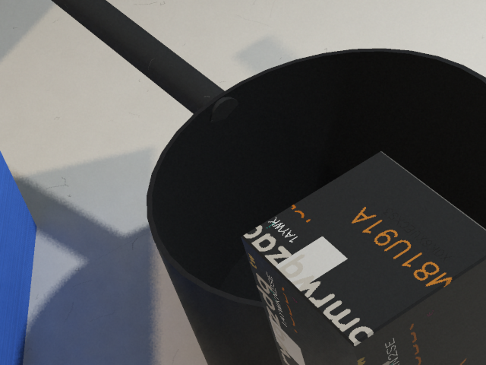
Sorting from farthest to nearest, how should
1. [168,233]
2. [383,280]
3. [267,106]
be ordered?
[267,106], [168,233], [383,280]

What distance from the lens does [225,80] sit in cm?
88.2

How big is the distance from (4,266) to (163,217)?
0.137 meters

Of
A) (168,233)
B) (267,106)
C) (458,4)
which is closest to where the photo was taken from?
(168,233)

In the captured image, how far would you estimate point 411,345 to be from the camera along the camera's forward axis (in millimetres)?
400

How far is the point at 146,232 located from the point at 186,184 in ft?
0.384

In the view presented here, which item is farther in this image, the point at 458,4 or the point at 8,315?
the point at 458,4

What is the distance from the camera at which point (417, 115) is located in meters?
0.688

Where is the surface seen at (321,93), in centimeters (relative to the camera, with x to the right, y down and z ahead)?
(4.7, -5.3, 69.4)

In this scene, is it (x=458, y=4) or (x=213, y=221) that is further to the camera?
(x=458, y=4)

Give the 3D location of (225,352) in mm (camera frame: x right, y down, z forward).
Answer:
(-9, 87, 594)

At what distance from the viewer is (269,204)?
73.0cm

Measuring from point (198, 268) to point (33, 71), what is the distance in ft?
1.105

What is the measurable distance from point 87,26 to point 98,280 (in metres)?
0.162

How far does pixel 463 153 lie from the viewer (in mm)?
683

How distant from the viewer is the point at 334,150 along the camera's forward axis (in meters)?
0.721

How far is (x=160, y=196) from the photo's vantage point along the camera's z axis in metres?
0.634

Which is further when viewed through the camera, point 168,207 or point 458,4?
point 458,4

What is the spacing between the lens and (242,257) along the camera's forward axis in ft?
2.394

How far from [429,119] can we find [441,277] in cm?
30.0

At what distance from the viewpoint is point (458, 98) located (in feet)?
2.153

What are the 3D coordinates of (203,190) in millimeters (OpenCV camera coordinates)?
(-23, 5, 684)

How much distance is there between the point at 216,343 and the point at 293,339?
0.156m
